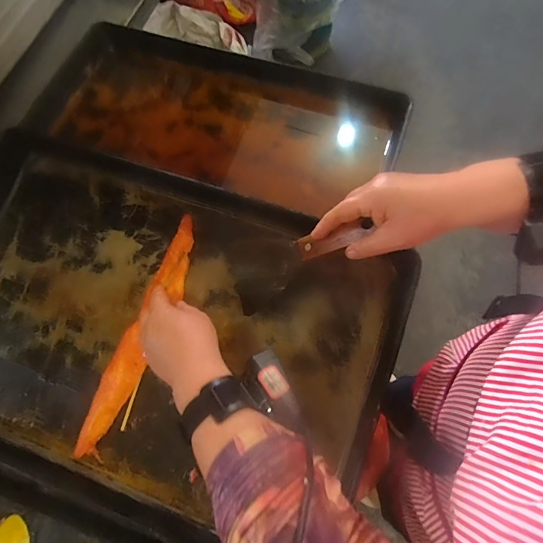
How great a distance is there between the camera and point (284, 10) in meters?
1.40

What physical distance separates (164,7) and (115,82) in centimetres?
82.7

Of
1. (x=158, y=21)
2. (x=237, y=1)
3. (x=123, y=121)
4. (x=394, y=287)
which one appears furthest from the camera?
(x=237, y=1)

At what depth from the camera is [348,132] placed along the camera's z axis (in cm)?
63.0

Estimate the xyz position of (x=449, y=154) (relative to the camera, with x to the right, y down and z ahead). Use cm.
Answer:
(72.1, -47.4, 150.3)

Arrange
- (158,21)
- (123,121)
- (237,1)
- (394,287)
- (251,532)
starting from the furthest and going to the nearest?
(237,1) → (158,21) → (123,121) → (394,287) → (251,532)

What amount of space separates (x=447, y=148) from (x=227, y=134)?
1.20 m

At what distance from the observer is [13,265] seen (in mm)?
541

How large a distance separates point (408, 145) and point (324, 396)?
4.332 feet

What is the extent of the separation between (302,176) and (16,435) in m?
0.55

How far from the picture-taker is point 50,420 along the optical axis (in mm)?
493

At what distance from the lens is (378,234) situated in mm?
341

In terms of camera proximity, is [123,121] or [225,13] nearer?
[123,121]

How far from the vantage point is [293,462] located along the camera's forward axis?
0.27 meters

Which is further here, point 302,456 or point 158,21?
point 158,21

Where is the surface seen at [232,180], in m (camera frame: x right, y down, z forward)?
(-0.065, -0.151, 0.614)

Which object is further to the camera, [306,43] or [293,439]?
[306,43]

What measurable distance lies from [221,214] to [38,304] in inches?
11.34

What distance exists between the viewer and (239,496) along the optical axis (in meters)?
0.26

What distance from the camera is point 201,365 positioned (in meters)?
0.34

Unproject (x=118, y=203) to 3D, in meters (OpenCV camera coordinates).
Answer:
(-0.222, -0.099, 0.539)

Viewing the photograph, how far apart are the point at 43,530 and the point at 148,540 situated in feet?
0.40

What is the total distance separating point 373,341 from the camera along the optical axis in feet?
1.54
